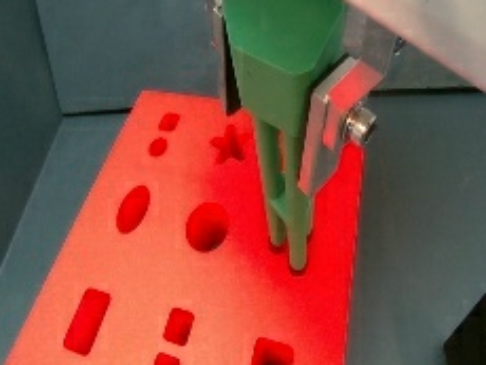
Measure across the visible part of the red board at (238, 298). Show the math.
Real size ≈ 22.8 cm
Endpoints: (66, 238), (345, 335)
Apparent size = √((345 - 66)² + (335 - 238)²) = 295 px
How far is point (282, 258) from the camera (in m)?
0.243
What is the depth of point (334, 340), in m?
0.211
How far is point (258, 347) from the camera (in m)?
0.223
